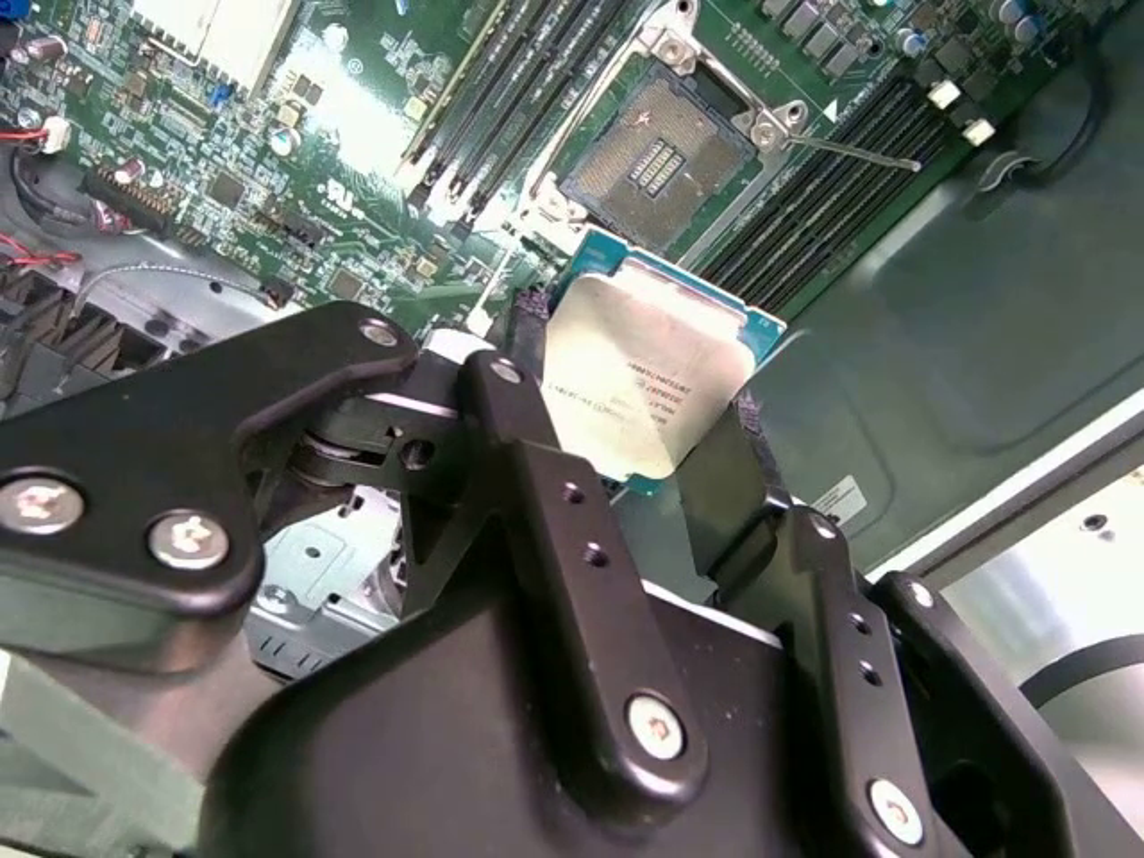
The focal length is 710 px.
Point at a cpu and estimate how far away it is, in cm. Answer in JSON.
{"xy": [649, 378], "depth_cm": 14.8}
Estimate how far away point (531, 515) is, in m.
0.08
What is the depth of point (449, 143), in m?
0.27
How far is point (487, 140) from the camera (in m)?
0.27
